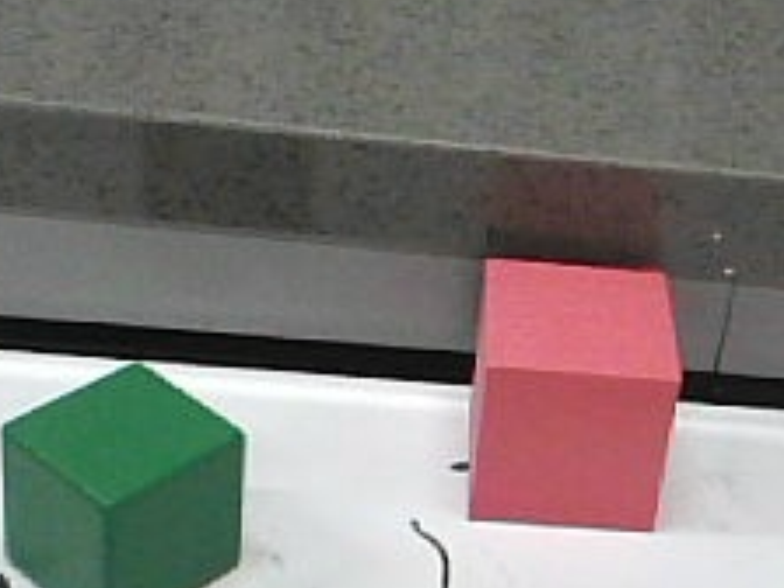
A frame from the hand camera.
In this image, is the large pink cube at (575, 393) narrower than 78 mm?
Answer:
yes
Along the viewing direction, how far away is the large pink cube at (575, 393)? Use millimetres.
Answer:
514
